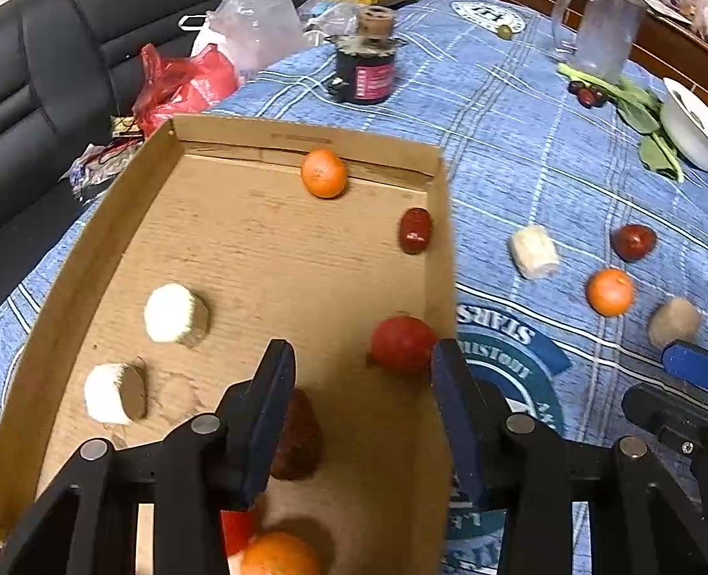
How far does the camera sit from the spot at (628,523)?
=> ~1.9 inches
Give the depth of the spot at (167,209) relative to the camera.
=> ~9.6 inches
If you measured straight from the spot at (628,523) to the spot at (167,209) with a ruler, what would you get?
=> ~11.1 inches
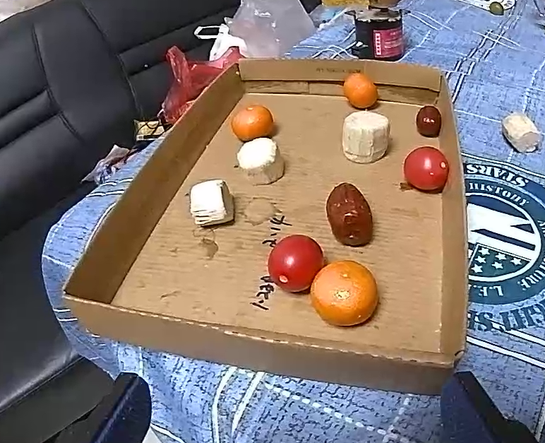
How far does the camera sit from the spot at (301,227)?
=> ~10.8 inches
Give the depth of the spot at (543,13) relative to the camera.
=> ~20.2 inches
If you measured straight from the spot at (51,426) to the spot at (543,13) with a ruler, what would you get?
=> ~44.5 inches
